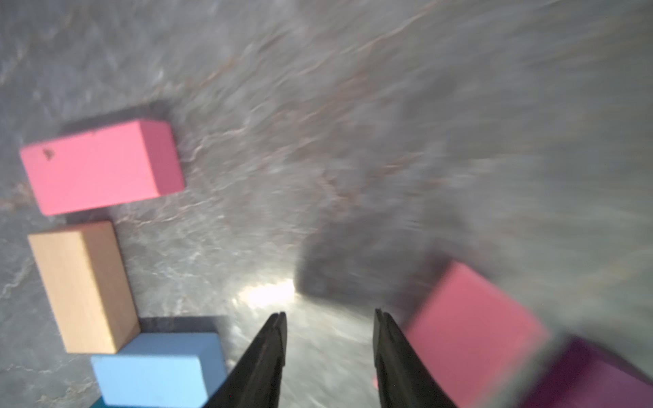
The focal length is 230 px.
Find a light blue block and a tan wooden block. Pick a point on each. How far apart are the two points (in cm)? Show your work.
Light blue block: at (166, 371), depth ≈ 10.8 cm
Tan wooden block: at (78, 258), depth ≈ 10.2 cm
Offset across the image ≈ 6.2 cm
Depth offset = 10.8 - 10.2 = 0.6 cm
Distance = sqrt(offset across the image^2 + depth offset^2) = sqrt(6.2^2 + 0.6^2) = 6.2 cm
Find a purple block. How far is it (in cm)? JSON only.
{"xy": [590, 378], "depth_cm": 8.5}
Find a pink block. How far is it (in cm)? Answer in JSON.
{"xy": [114, 165], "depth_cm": 8.9}
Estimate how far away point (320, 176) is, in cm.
9.6
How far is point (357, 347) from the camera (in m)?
0.110
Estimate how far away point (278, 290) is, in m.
0.109
